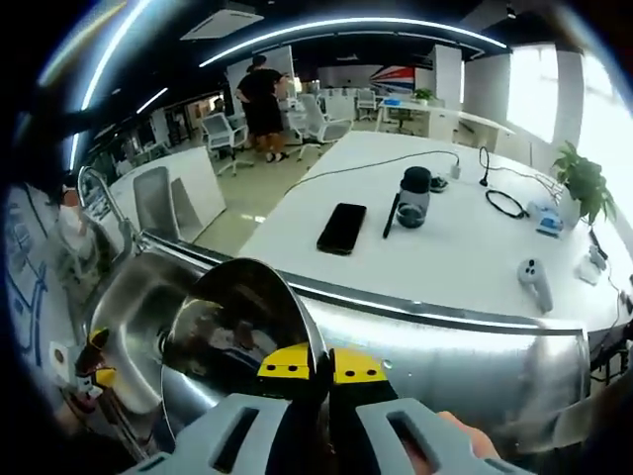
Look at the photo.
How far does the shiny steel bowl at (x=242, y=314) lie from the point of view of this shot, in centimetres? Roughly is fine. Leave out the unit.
18
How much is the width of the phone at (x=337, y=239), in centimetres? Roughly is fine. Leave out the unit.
7
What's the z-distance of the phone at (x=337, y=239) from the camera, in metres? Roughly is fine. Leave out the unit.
0.43
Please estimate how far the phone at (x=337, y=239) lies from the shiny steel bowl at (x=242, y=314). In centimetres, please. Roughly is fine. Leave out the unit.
28
